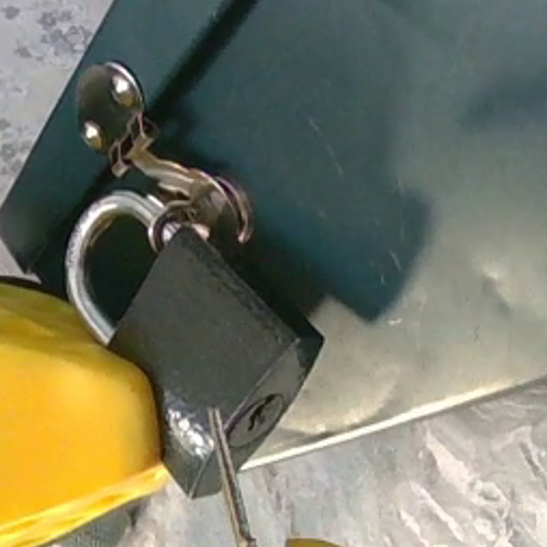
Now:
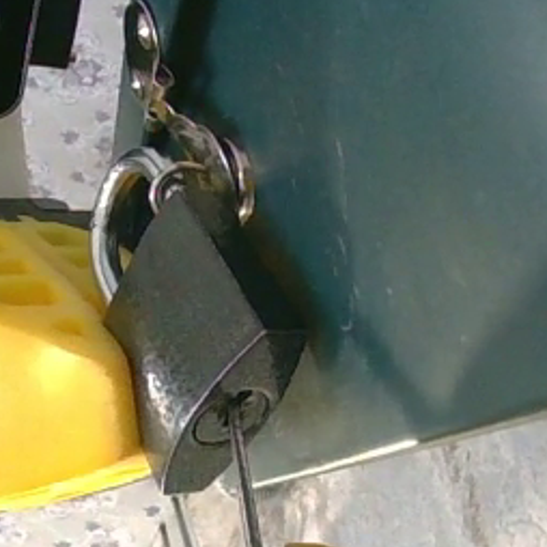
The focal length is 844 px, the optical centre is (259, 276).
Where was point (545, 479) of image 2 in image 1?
[357, 498]
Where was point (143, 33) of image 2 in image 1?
moved
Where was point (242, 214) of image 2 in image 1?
moved
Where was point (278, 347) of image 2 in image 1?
moved
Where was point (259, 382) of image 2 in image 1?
moved
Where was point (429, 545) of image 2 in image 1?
out of view
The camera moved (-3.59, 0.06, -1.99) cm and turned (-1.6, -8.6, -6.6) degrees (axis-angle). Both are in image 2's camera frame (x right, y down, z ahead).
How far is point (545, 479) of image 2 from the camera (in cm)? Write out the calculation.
In image 1: (357, 498)
Lens distortion: small
Without the rotation = (357, 498) rotated by (1.6, 8.6, 6.6) degrees = (461, 496)
Parallax in x = 461 − 545 = -84 px
Pixels from centre = 461 − 259 = 202 px
Depth = (focal length × move right − pixels from centre × move ahead) ÷ parallax = (844 × (-3.59) − 202 × (-1.99)) ÷ (-84) = (-3029.96 − (-401.98)) ÷ (-84) = -2627.98 ÷ (-84) = 31.3 cm
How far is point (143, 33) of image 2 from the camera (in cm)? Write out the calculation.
In image 1: it moved, so can't triangulate
Depth by eye ≈ 12.6 cm
